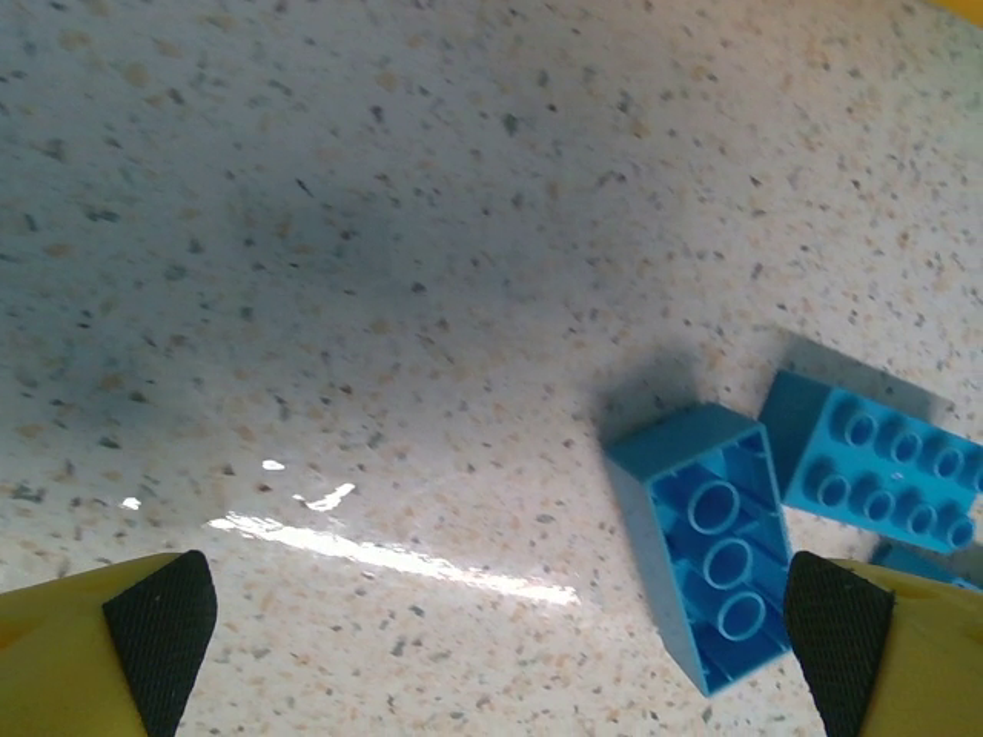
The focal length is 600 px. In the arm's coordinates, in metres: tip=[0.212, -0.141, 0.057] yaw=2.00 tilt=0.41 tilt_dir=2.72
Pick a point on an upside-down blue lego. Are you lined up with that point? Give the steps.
Upside-down blue lego: at (714, 544)
Spot straight below the gripper: (436, 474)
Error right in the picture ~ 0.061 m
Error up in the picture ~ -0.016 m
Picture right, in the arm's axes = (cos(yaw), sin(yaw)) = (cos(2.00), sin(2.00)) = (-0.416, 0.909)
Picture up, in the arm's axes = (-sin(yaw), cos(yaw)) = (-0.909, -0.416)
Move = error right * picture right + error up * picture up = 0.061 * (-0.416, 0.909) + (-0.016) * (-0.909, -0.416) = (-0.011, 0.062) m
New position = tip + move = (0.212, -0.141) + (-0.011, 0.062) = (0.201, -0.079) m
Length of the move = sqrt((-0.011)**2 + 0.062**2) = 0.063 m
Lined up (within 0.02 m)? 0.063 >= 0.02, so no
